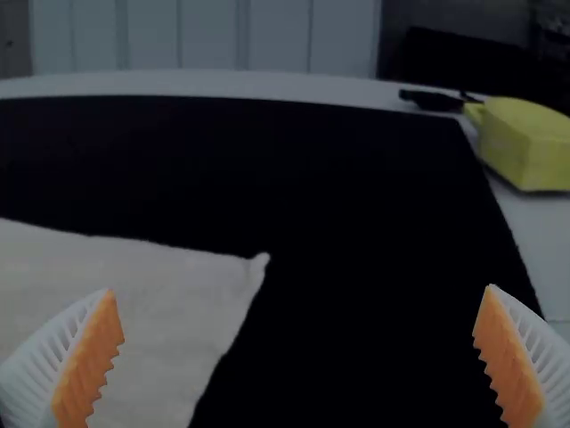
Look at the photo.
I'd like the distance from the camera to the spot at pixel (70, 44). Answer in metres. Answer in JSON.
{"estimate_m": 3.350}

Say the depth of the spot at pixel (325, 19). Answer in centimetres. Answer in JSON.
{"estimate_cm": 310.7}

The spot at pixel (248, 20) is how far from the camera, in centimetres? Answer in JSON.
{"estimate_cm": 317.6}

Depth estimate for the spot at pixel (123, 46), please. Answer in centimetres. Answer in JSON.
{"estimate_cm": 335.5}

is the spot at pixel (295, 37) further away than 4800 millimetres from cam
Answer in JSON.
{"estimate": false}

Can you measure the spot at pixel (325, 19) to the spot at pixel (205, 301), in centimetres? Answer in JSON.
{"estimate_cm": 309.8}

